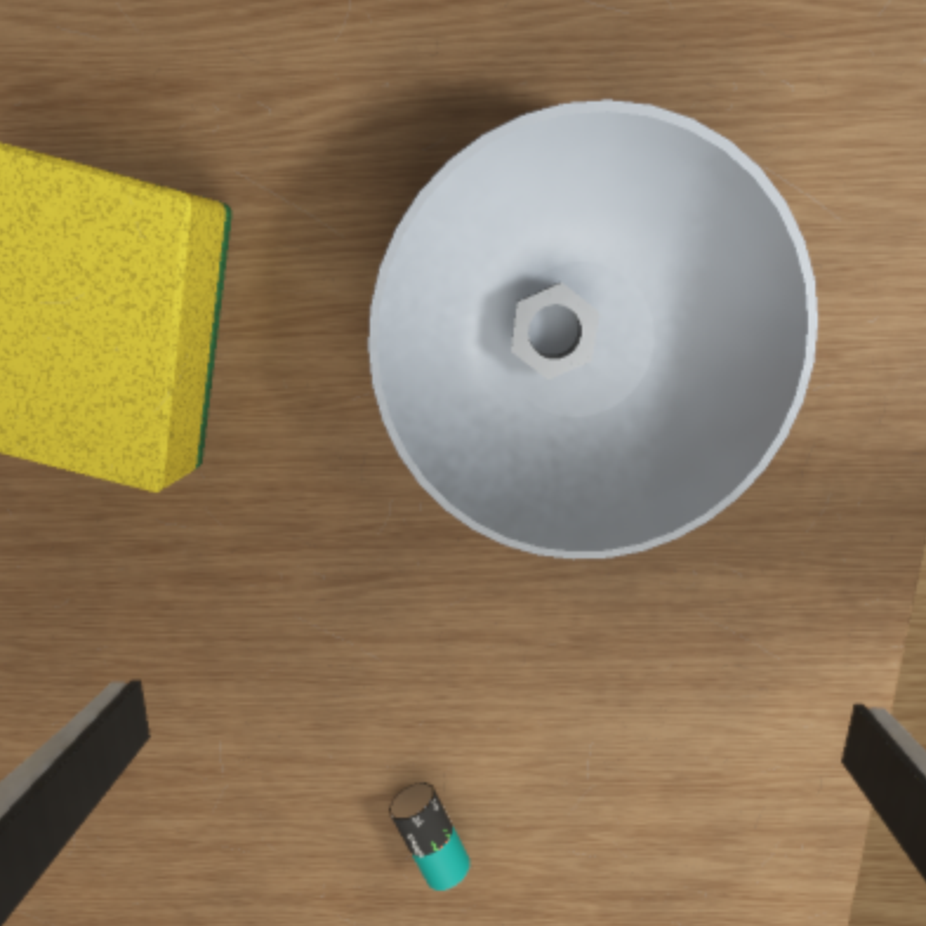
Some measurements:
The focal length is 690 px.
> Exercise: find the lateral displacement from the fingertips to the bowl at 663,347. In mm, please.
right 67 millimetres
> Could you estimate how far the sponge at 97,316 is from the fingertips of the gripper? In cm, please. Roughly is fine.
24 centimetres
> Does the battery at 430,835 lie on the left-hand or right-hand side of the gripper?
left
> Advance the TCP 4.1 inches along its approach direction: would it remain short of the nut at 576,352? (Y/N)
Y
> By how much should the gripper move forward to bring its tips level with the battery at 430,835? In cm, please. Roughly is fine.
20 centimetres
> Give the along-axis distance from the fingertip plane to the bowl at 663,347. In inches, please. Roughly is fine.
8 inches
